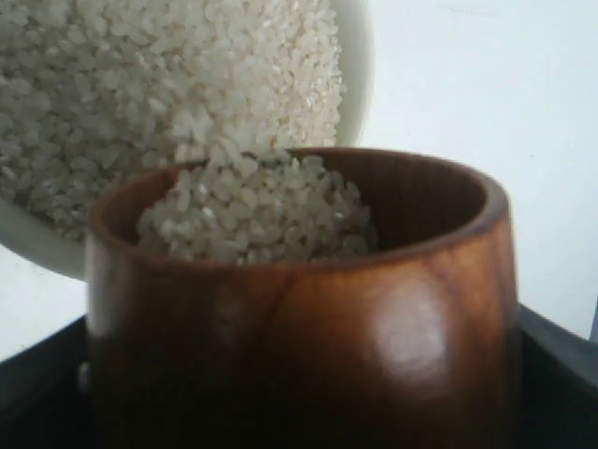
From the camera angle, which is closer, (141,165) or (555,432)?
(555,432)

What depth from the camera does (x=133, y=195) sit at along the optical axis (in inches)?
3.98

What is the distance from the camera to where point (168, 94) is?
0.125m

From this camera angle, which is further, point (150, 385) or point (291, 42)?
point (291, 42)

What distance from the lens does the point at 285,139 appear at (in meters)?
0.151

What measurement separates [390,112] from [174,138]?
0.137m

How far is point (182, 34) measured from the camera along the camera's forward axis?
0.125m

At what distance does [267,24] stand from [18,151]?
0.078m

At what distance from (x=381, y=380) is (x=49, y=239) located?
10.4 centimetres

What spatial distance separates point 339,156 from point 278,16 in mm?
53

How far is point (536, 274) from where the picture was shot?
343mm

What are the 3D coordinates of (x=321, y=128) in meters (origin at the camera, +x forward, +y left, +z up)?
(0.157, -0.008, 0.026)

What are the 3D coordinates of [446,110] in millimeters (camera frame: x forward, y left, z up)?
(250, -80, 51)

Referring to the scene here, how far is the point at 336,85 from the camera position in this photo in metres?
0.157

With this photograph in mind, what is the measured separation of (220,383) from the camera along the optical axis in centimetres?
6.2

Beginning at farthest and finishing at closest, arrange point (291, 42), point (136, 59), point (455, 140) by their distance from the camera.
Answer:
point (455, 140) → point (291, 42) → point (136, 59)

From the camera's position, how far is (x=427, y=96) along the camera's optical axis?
0.241m

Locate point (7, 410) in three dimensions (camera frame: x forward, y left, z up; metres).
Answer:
(0.065, 0.041, -0.029)

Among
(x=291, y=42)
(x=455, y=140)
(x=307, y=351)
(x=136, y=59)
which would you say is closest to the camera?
(x=307, y=351)

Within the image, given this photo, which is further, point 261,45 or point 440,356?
point 261,45

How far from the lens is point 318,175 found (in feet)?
0.392

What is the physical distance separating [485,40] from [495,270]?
0.695 ft

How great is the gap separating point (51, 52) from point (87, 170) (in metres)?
0.030
